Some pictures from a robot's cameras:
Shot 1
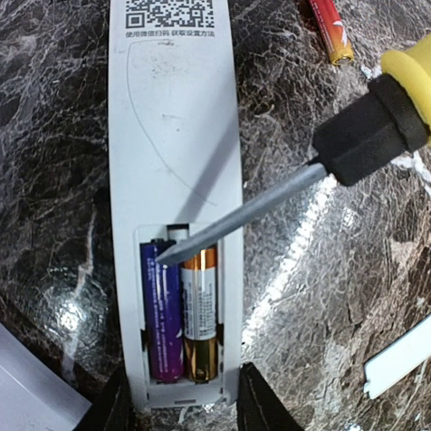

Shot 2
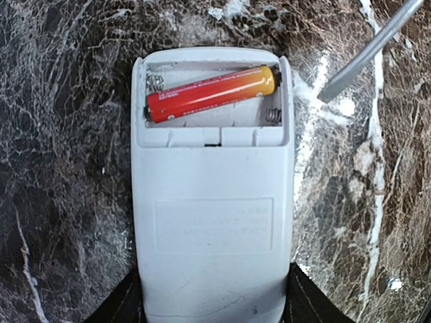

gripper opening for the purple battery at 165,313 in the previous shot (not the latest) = 1 centimetre
